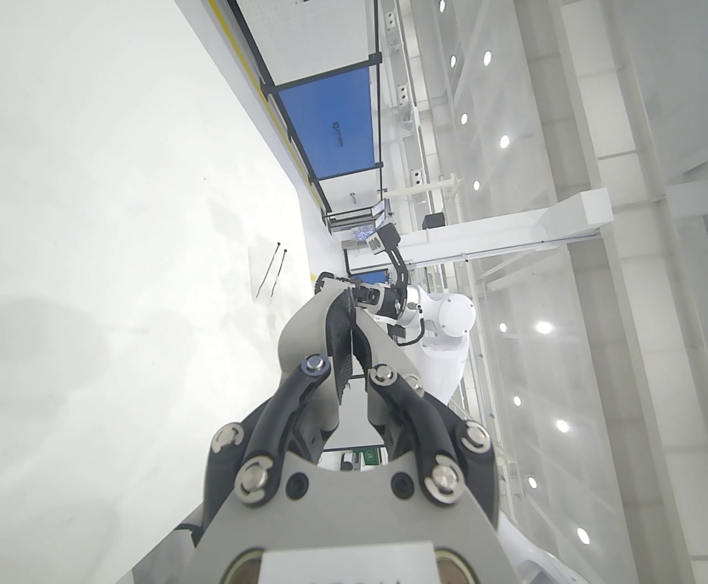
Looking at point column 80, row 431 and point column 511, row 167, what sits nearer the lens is point column 80, row 431.
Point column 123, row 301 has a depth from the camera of 8 inches.
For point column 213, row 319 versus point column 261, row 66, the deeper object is point column 261, row 66.
